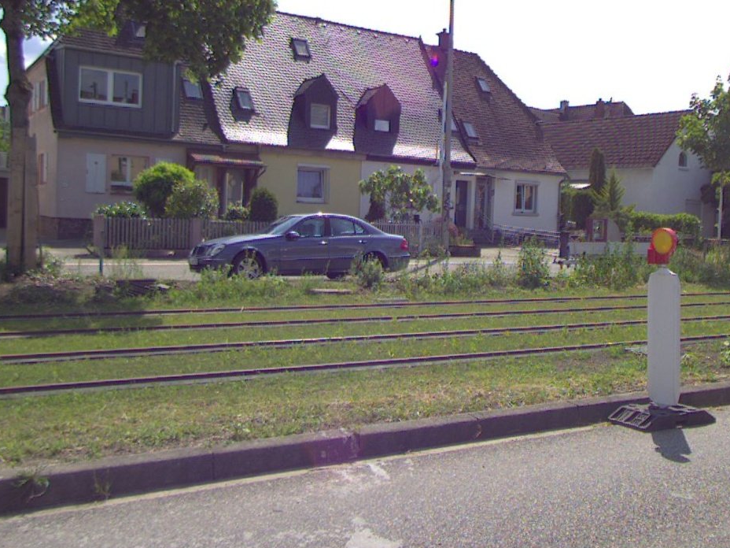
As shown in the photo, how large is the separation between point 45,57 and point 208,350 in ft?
74.4

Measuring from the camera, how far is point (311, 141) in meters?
30.4

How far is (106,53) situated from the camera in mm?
26676

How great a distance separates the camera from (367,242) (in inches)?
655

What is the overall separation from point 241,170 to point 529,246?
14877 mm

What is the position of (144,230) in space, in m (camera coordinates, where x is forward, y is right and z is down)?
(21.89, -6.15, -1.17)

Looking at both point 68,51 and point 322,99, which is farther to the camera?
point 322,99

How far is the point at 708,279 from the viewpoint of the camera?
1979 centimetres

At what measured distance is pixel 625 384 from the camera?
6794 millimetres

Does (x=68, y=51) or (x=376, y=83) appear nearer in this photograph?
(x=68, y=51)

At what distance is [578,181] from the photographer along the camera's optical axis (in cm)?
3997

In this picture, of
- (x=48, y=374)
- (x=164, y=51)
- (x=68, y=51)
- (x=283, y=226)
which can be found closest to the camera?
(x=48, y=374)

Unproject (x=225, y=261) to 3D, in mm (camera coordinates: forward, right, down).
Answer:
(14400, -2556, -222)

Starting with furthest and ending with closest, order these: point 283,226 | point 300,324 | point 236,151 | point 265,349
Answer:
point 236,151
point 283,226
point 300,324
point 265,349

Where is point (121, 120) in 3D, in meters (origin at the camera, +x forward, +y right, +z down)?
(27.08, -8.42, -5.12)

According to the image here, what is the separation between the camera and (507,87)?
39.5 metres

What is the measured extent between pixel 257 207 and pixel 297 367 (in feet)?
53.9

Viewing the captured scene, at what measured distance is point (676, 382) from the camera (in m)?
6.95

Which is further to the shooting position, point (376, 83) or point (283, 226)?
point (376, 83)

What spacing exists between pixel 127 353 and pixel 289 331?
7.55 ft

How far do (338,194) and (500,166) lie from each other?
8.76 m

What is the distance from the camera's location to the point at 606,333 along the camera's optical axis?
10.6 m

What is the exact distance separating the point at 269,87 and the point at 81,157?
847 centimetres
